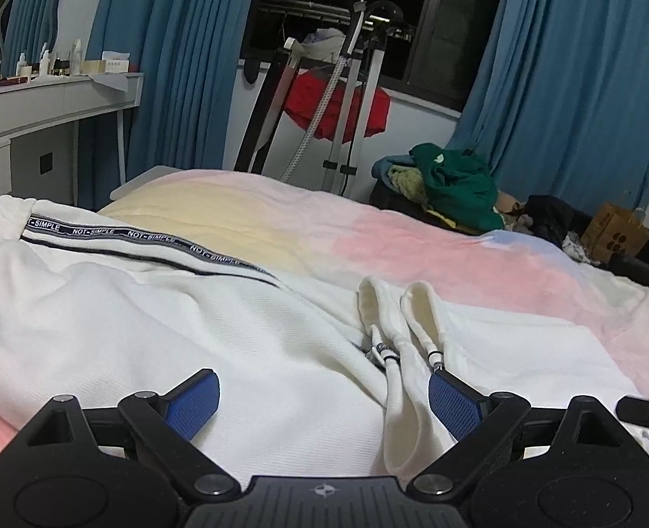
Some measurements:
Query: Depth to the cardboard box, please. No need to be exact.
Result: 1.6m
Query: Locate a pastel bedspread with one point.
Result: x=372, y=237
Query: How far back from the lens is point x=162, y=76? No need to be exact.
Result: 1.6m
Query: Guess how far point x=48, y=187 is from the lens. No need to be exact.
Result: 1.5m
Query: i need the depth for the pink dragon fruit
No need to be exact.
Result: This photo doesn't show any pink dragon fruit.
Query: Give a pixel on a garment steamer stand, and its distance along the optical axis in m.
Result: x=352, y=86, 1.3m
